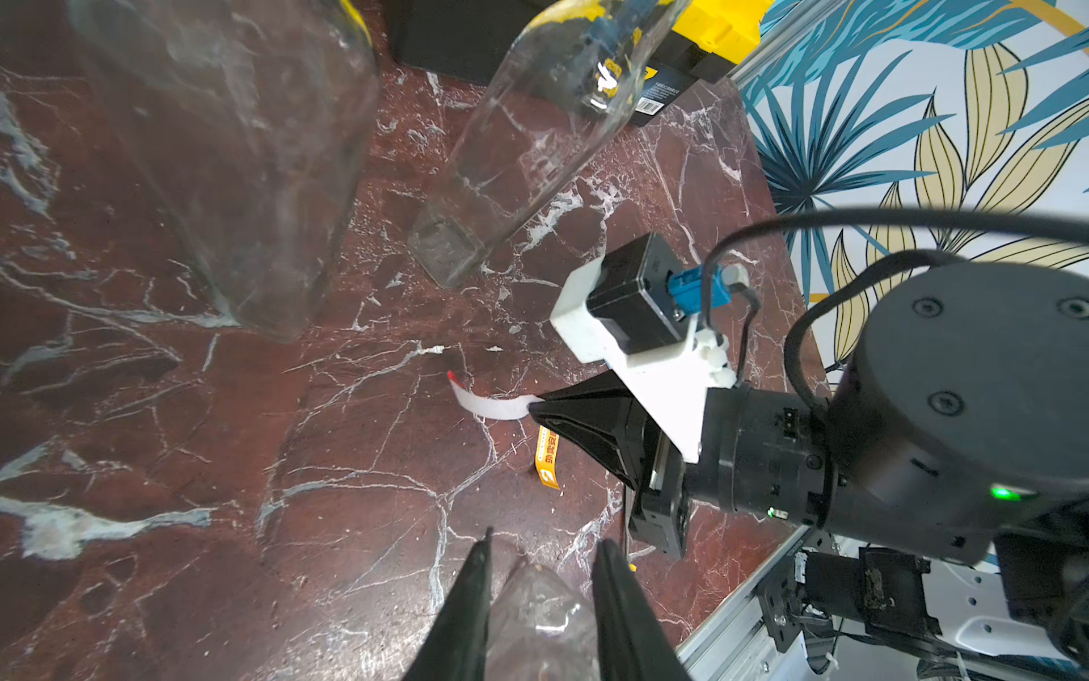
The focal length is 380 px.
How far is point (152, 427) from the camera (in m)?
0.20
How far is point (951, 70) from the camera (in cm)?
54.7
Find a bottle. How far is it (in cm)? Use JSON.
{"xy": [557, 103], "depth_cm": 16.0}
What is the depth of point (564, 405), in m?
0.23
